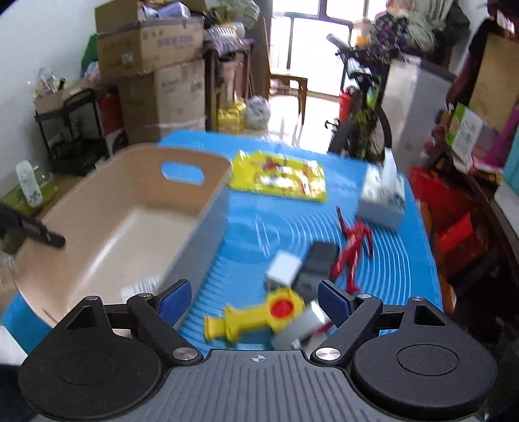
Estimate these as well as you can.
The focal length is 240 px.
In the camera's frame, moving the red button at (282,308) to where the tissue pack at (383,195) is takes 20 cm to the right, 15 cm up and 14 cm forward.
Compared with the white cube at (284,268), the tissue pack sits to the right in the photo.
Since the tissue pack won't move, the yellow packet must go to the right in the image to meet it.
With the yellow packet as reference, camera depth of the white cube at (284,268): closer.
Vertical direction of the yellow packet from the white cube at (284,268) in the frame: up
